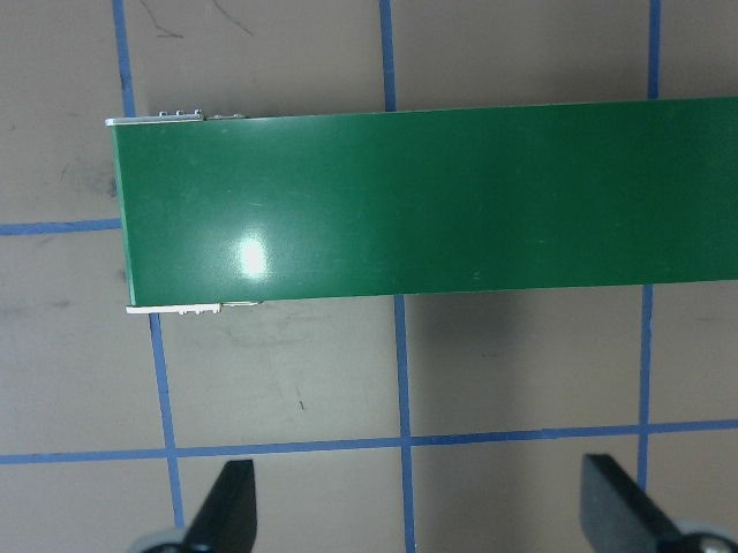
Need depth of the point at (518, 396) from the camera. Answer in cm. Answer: 53
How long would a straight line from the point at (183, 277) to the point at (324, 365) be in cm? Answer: 16
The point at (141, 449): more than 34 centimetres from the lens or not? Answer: Yes
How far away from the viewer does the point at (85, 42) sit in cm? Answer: 48
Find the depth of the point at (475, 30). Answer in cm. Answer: 48
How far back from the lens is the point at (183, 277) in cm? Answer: 45
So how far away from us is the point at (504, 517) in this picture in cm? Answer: 55
